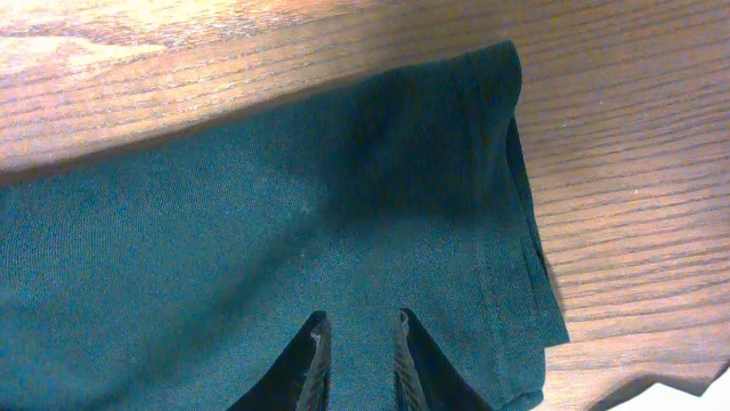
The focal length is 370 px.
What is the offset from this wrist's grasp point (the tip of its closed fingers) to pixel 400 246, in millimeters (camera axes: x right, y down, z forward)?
(17, -17, 61)

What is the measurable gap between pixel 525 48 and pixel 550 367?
0.136m

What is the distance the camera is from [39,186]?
0.538ft

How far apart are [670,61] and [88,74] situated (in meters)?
0.235

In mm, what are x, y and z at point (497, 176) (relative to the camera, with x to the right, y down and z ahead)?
(55, -11, 149)

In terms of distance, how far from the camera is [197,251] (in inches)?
6.44

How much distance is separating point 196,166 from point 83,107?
0.055m

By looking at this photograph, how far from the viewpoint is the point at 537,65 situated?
0.144 meters

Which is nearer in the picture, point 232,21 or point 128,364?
point 232,21

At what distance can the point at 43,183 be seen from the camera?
0.537 feet

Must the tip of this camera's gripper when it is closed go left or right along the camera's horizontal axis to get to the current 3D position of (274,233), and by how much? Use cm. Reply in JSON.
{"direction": "left", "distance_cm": 3.7}

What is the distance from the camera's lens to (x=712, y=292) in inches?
6.05

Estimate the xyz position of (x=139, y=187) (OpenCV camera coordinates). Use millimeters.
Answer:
(-97, -7, 161)

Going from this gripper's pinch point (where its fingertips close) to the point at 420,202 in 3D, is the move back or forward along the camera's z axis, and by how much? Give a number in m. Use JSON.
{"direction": "forward", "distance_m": 0.058}

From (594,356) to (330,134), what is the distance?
151 mm

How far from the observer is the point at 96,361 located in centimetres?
17.4

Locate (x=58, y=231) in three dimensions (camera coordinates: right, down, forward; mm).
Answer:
(-137, 12, 166)

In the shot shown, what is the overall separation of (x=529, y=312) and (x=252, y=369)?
0.127 meters

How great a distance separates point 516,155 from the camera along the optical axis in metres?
0.149

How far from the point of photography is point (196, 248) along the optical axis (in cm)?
16.3

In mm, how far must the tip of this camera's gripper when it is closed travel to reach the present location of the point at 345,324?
72

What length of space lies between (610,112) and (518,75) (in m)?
0.040

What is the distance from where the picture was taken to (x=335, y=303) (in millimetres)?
162

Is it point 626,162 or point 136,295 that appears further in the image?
point 136,295

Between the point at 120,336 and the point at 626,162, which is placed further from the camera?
the point at 120,336
